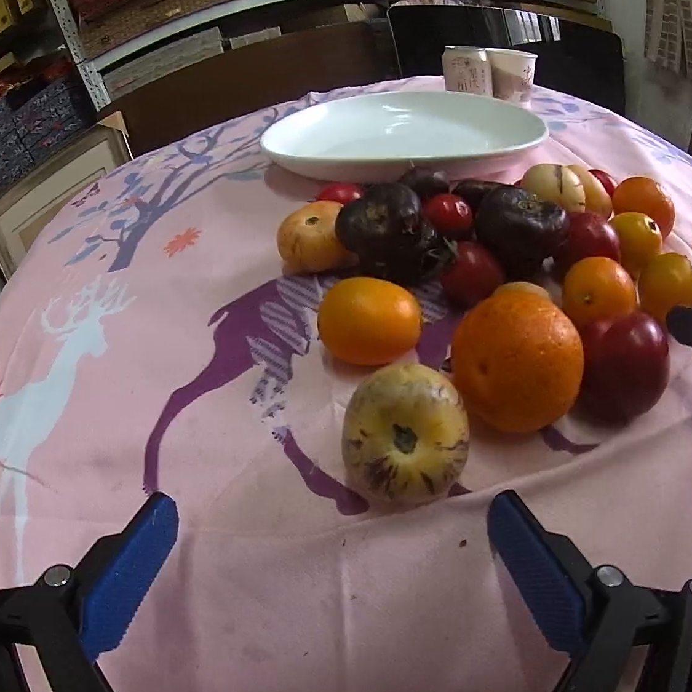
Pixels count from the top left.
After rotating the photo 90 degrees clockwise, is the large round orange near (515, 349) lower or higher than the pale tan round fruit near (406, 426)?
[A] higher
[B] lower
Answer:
[B] lower
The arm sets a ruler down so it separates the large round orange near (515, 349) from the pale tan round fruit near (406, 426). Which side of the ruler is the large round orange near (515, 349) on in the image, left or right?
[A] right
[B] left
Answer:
[A] right
